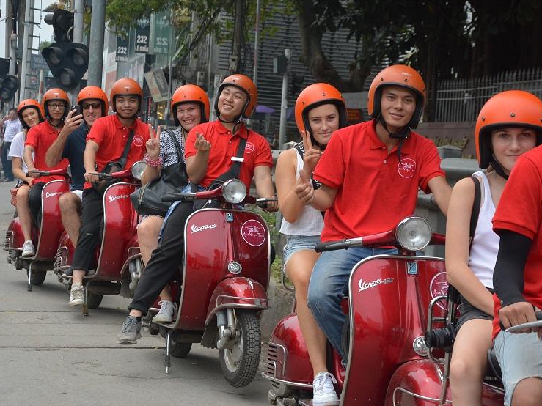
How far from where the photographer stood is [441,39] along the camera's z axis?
16.6 metres

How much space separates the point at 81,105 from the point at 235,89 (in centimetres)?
307

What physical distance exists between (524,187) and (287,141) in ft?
75.3

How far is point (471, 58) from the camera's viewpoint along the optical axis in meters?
17.6

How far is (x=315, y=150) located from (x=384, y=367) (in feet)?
3.38

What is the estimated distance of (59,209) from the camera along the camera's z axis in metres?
9.47

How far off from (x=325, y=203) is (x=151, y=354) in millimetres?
2887

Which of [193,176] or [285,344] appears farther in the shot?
[193,176]

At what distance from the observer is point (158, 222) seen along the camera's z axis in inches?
283

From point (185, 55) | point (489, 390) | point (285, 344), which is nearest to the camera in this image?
point (489, 390)

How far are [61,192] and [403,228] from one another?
19.9 feet

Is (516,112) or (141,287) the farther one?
(141,287)

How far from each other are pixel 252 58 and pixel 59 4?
36.1 feet

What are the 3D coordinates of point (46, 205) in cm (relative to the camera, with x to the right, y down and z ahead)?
(-223, 3, 957)

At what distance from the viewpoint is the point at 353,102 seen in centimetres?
1934

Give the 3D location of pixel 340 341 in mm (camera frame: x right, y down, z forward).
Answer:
(316, 627, 4388)

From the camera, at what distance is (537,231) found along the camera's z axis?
2849 millimetres

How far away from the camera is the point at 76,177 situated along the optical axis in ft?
30.6

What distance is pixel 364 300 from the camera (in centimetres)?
419

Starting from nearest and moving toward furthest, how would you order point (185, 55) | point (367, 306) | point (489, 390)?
point (489, 390) < point (367, 306) < point (185, 55)

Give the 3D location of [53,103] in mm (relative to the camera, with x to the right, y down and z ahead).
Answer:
(-2251, -1031, 10027)

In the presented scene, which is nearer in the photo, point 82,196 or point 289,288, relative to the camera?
point 289,288

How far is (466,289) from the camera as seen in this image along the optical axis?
3.26 meters
